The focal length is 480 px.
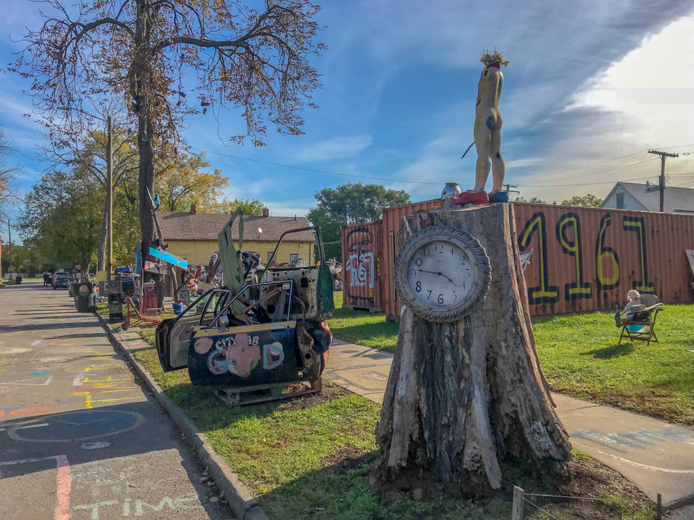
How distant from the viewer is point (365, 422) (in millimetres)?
5250

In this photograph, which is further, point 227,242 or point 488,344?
point 227,242

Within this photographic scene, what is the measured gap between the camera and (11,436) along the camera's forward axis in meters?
5.44

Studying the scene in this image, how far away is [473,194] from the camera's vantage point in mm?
3885

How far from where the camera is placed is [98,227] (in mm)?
46000

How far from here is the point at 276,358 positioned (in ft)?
19.3

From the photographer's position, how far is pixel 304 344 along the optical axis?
19.6 feet

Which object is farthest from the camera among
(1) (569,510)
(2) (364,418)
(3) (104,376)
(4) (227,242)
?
(3) (104,376)

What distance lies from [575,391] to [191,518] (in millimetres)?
4771

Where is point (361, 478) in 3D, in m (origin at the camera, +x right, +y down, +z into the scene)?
(0.11, 1.72, 3.80)

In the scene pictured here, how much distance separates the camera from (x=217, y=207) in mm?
52719

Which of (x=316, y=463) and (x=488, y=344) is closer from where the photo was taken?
(x=488, y=344)

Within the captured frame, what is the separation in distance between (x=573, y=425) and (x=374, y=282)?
10.6 m

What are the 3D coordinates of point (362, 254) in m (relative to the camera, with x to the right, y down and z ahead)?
(0.52, -0.19, 15.92)

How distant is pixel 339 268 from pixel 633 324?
18.1 m

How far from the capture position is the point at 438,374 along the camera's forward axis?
3518 mm

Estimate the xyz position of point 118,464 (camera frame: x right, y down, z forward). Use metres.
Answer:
(-2.19, 1.96, 4.64)

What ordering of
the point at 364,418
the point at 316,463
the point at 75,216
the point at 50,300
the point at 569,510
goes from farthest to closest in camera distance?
the point at 75,216 > the point at 50,300 > the point at 364,418 > the point at 316,463 > the point at 569,510

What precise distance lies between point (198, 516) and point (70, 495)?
1.20 m

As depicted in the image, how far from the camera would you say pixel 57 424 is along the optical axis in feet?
19.2

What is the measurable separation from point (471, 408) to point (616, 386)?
3.83 meters

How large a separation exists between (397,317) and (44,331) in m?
10.8

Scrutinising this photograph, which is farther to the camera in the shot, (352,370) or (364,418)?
(352,370)
